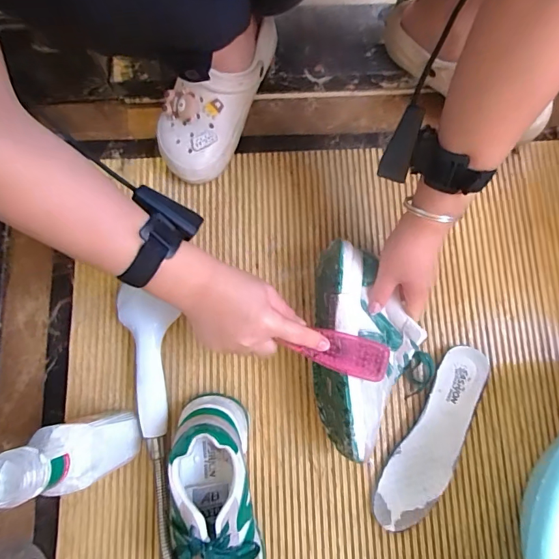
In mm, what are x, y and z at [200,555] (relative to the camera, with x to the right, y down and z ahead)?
(-77, 271, 389)

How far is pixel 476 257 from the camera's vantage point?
532 mm

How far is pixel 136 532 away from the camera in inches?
18.34

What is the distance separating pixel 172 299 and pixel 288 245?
201mm

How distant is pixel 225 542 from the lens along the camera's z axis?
384 mm

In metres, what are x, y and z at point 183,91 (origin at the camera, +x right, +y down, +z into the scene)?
(-0.121, -0.238, 0.520)

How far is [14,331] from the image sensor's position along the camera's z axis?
21.31 inches

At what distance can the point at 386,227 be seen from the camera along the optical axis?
538mm

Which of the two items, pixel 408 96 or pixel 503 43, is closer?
pixel 503 43

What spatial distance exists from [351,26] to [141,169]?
0.39 meters

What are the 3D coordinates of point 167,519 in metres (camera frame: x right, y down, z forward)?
(-0.122, 0.265, 0.438)

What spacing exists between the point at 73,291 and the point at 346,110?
0.46 metres

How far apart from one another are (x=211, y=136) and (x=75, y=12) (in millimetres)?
287

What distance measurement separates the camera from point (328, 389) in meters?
0.45

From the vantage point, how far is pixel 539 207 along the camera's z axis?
1.776 ft

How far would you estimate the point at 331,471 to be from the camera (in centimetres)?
47.3

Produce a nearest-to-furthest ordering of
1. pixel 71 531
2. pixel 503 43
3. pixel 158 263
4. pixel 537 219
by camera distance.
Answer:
pixel 503 43, pixel 158 263, pixel 71 531, pixel 537 219

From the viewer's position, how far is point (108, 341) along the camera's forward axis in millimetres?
519

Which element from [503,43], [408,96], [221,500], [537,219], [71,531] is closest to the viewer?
[503,43]

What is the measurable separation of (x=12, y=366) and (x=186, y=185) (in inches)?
12.93

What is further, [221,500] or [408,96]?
[408,96]

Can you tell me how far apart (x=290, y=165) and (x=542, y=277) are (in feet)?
1.23
